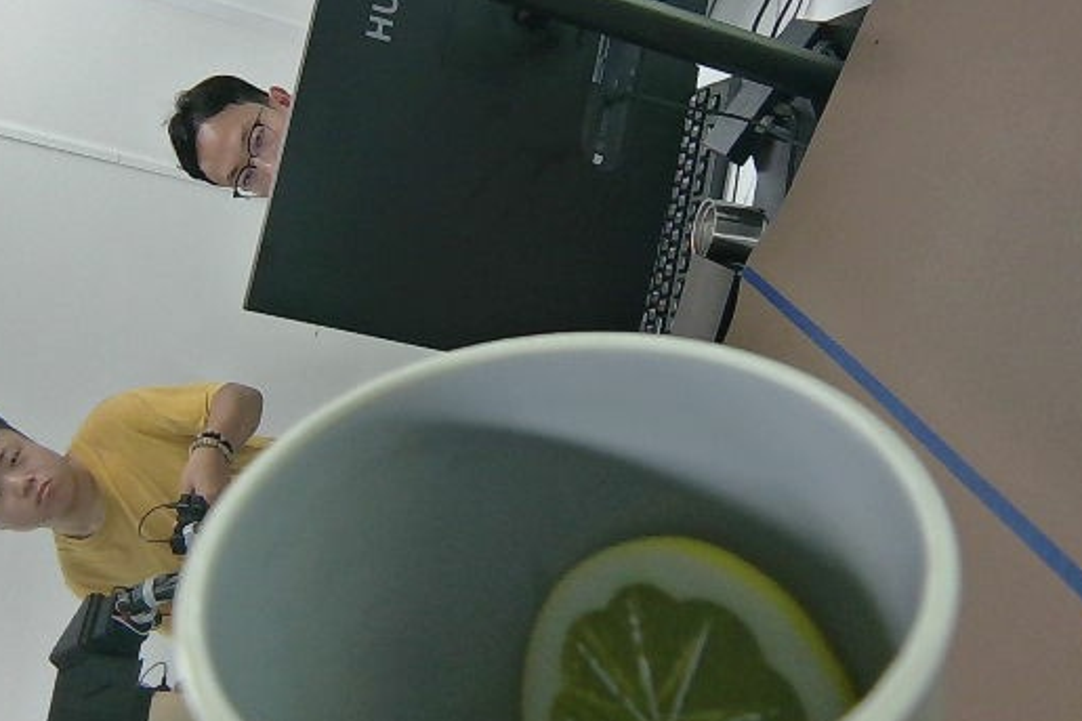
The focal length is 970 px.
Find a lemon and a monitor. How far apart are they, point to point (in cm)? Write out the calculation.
Lemon: at (688, 665), depth ≈ 13.6 cm
Monitor: at (488, 76), depth ≈ 75.7 cm
Gap across the image ≈ 20.5 cm
Depth gap = 75.7 - 13.6 = 62.1 cm
Straight-line distance = √(gap across the image² + depth gap²) = √(20.5² + 62.1²) = 65.4 cm
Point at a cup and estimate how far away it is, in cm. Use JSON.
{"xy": [364, 602], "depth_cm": 14.4}
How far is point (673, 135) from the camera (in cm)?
81.5
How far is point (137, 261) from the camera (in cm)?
248.6
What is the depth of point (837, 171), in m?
0.652
